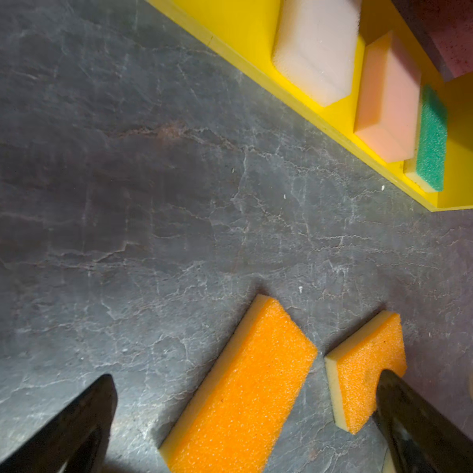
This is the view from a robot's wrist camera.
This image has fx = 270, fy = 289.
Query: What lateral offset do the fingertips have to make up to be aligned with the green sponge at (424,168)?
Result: Right 22.4 cm
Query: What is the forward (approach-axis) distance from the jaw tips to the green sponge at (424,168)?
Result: About 26.6 cm
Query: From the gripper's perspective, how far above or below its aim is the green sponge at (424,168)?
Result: Up 0.8 cm
